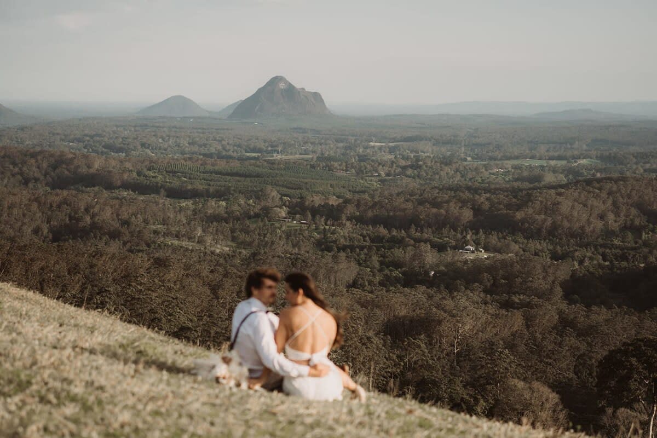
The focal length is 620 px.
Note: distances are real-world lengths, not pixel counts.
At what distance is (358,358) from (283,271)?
42373mm

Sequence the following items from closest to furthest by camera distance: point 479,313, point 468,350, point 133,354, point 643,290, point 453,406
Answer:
point 133,354, point 453,406, point 468,350, point 479,313, point 643,290

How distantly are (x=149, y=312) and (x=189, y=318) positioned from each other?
74.6 inches

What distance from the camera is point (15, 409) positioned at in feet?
20.3

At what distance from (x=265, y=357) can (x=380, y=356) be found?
22831mm

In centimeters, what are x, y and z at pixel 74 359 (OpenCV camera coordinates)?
(-318, 177, 775)

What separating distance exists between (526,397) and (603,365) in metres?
3.62

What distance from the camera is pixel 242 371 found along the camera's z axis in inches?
310

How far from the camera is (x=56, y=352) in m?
8.02

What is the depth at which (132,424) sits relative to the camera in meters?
6.11

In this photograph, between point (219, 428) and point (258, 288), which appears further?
point (258, 288)

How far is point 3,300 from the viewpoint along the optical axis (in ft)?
46.3

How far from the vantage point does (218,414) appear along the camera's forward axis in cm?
661

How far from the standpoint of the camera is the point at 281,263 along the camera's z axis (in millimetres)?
73750

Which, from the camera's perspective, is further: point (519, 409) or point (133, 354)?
point (519, 409)

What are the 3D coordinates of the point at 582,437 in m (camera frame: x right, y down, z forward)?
(3.71, 3.19, 9.05)

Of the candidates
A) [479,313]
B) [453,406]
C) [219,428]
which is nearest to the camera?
[219,428]

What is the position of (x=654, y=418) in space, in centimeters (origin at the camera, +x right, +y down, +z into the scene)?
(1416, 867, 2686)

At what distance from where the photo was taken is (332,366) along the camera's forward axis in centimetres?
818

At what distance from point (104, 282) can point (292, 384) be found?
97.0ft

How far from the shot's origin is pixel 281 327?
25.7ft

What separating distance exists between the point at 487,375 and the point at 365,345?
6.21m

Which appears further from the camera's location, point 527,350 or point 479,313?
point 479,313
